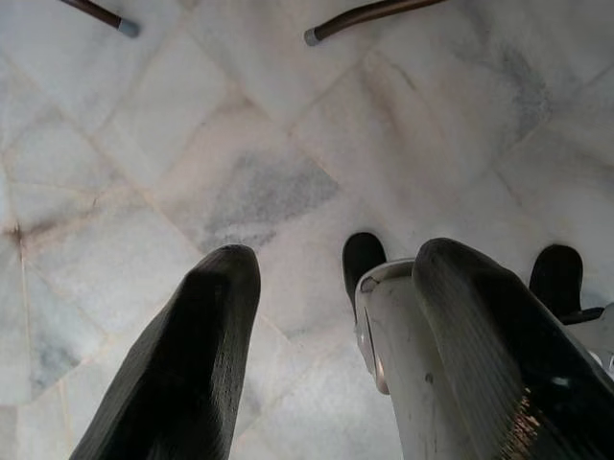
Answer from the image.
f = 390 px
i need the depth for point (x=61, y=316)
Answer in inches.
27.9 in.
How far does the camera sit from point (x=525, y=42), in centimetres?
64.5 cm.
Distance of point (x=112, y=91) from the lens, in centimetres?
69.8 cm.
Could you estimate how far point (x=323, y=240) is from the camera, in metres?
0.666 m.
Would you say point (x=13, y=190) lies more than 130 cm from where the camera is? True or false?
False.
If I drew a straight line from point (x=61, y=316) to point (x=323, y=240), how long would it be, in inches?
19.6 in.
